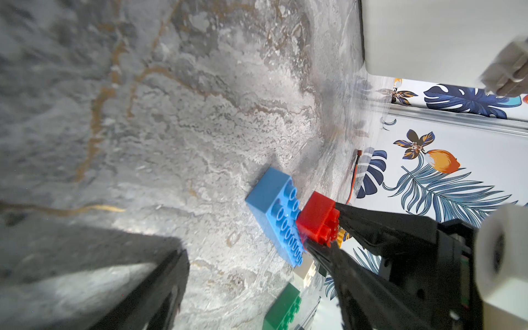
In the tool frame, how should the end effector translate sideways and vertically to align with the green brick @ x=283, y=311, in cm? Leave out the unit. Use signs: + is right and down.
3.1, 19.5
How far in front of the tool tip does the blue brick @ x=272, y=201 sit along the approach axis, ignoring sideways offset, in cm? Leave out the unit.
3.4
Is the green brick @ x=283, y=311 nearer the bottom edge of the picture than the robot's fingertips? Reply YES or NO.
YES
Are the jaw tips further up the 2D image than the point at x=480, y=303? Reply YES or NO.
YES
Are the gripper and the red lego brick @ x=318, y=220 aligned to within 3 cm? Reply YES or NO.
NO
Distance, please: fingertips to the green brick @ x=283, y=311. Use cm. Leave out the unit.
21.0
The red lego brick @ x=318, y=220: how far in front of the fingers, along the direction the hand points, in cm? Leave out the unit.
6.0
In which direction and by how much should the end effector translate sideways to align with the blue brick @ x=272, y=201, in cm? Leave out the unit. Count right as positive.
0.8
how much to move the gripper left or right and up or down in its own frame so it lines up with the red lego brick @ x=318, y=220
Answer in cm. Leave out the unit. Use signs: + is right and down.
5.2, 3.4
